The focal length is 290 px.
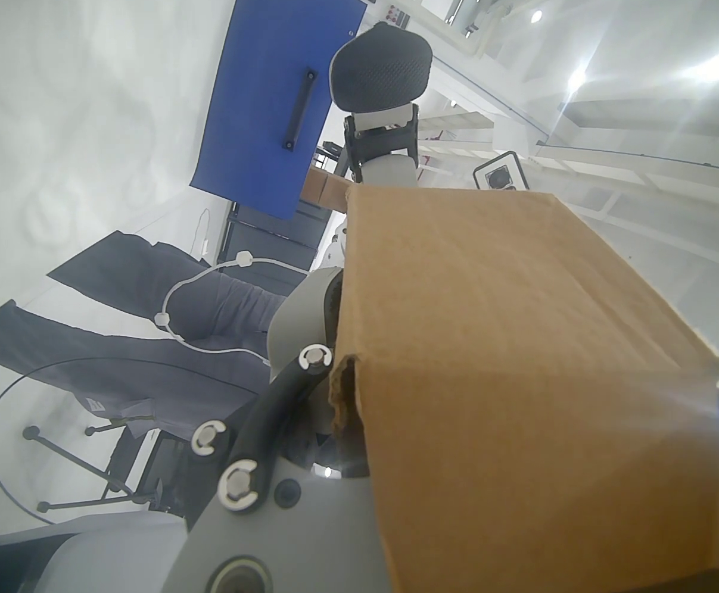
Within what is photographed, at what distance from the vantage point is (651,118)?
3.657 metres

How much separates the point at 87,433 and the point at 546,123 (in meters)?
7.196

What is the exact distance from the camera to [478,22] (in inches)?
191.08

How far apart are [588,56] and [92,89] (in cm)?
630.0

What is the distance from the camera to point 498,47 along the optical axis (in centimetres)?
510.4

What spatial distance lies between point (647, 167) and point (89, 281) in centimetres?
589.5

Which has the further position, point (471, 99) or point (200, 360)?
point (471, 99)

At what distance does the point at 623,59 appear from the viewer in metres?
3.590

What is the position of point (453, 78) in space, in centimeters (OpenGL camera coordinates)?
(164.8, 384.0, -488.4)

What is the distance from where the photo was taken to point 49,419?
4.165 feet

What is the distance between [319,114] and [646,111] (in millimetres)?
5659

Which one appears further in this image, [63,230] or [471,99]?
[471,99]

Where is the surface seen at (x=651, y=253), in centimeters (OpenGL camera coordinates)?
(426.7, 62.0, -398.3)

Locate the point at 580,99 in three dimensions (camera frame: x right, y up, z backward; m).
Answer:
(3.528, 3.145, -4.318)

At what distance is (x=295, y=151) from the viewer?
53.1 cm

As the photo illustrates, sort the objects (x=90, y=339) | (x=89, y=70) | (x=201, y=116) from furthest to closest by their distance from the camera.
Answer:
1. (x=90, y=339)
2. (x=201, y=116)
3. (x=89, y=70)

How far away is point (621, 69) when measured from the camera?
3.678m

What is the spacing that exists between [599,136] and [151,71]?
6336mm

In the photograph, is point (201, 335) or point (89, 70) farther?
point (201, 335)

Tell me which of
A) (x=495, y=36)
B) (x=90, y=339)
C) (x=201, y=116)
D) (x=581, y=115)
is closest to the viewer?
(x=201, y=116)

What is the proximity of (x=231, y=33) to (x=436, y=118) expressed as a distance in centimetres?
729.7

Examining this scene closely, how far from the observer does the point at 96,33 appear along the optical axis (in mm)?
158

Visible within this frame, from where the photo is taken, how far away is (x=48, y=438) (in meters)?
1.267
